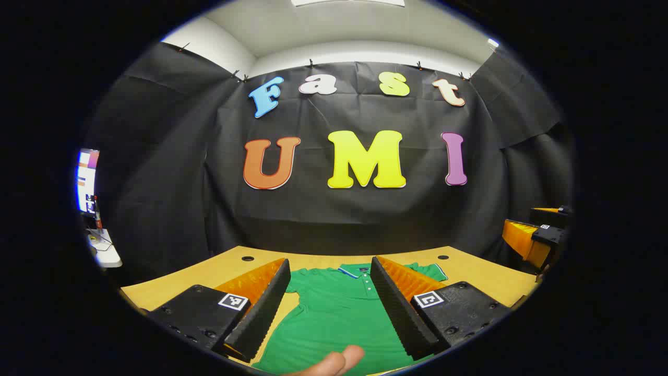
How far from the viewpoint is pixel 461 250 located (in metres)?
0.589

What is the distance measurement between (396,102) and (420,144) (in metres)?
0.309

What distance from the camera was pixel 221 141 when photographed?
0.737m

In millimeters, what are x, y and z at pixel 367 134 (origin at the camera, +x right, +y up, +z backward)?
(162, 302, -719)

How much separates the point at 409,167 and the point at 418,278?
2.226 feet

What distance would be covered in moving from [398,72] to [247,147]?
109.6cm

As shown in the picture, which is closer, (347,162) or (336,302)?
(336,302)

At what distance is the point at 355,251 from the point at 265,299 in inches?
26.58

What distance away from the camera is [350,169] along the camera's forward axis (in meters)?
0.706

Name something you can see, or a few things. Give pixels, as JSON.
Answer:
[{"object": "green shirt", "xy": [334, 324]}, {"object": "yellowish wood-coloured worktop", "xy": [480, 279]}]

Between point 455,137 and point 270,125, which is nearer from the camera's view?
point 455,137

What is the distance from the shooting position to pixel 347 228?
26.93 inches

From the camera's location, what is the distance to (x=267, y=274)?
107 millimetres

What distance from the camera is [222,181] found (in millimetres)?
718

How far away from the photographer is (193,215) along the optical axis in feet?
2.032

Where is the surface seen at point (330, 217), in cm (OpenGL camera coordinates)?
(-0.8, -12.1, -69.1)

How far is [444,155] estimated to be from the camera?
0.645 metres

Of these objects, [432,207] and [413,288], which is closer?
[413,288]
